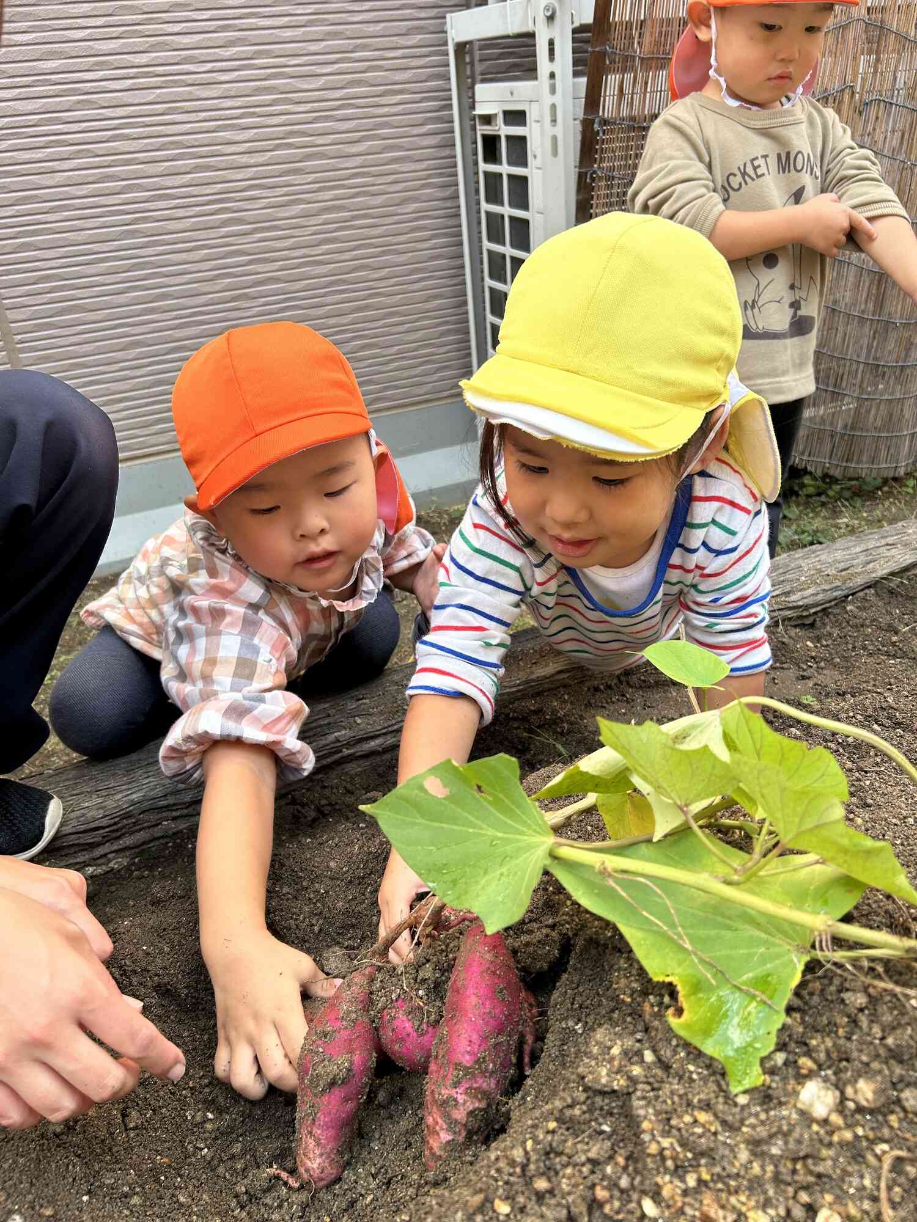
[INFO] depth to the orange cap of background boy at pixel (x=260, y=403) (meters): 1.144
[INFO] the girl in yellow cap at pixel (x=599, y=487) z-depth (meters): 1.014
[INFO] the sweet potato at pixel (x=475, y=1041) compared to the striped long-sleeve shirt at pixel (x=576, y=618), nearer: sweet potato
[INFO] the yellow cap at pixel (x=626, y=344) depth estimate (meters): 0.963
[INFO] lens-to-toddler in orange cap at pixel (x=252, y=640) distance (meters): 1.222
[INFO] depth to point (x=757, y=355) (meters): 1.625
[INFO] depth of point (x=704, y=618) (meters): 1.216
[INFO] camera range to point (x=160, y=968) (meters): 1.119
